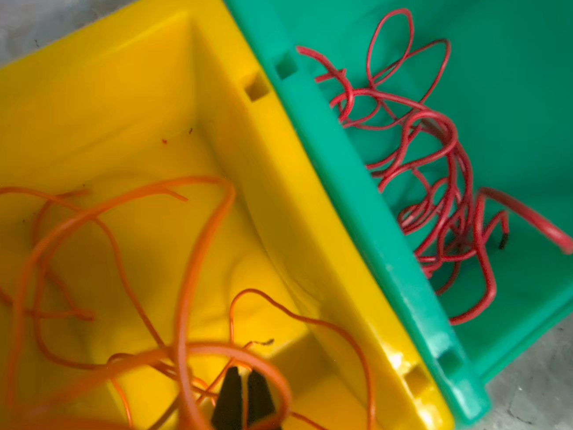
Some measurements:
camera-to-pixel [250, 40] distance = 8.2 centimetres
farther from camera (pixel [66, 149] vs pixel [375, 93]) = pixel [375, 93]
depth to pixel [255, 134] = 8.4 centimetres
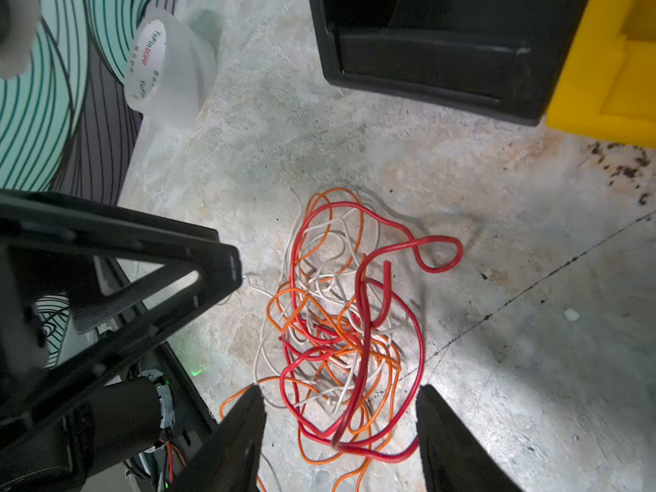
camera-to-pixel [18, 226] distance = 7.2 centimetres
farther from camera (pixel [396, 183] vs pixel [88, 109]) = pixel [88, 109]
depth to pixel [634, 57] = 8.0 centimetres
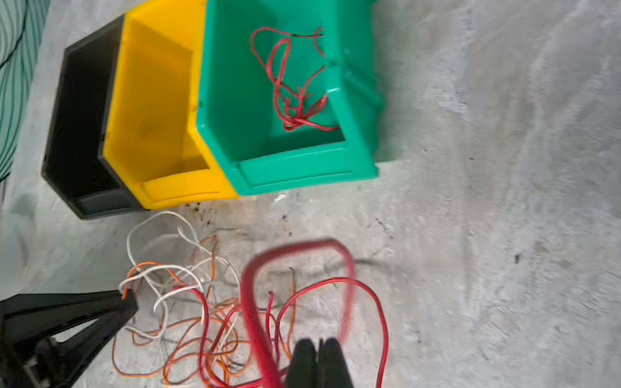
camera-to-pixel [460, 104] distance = 25.9 centimetres
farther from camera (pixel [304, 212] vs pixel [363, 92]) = pixel [304, 212]
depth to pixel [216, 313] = 35.7 centimetres
